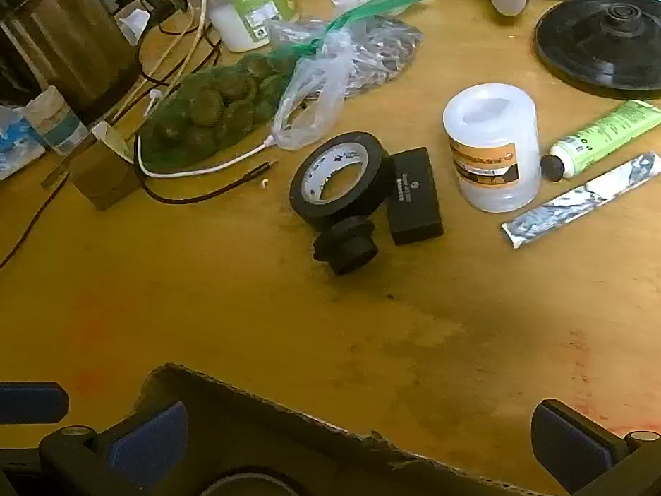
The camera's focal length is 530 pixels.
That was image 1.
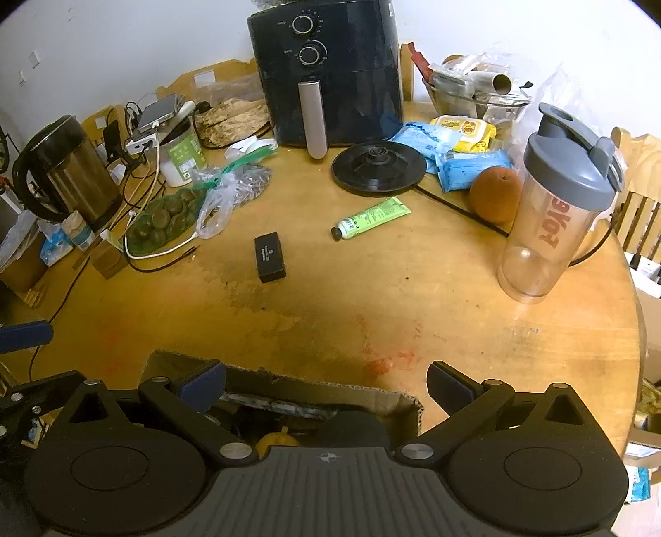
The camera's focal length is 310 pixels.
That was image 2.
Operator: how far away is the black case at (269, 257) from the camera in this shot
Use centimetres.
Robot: 38.1 centimeters
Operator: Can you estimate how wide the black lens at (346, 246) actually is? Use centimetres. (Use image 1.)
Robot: 3.8 centimeters
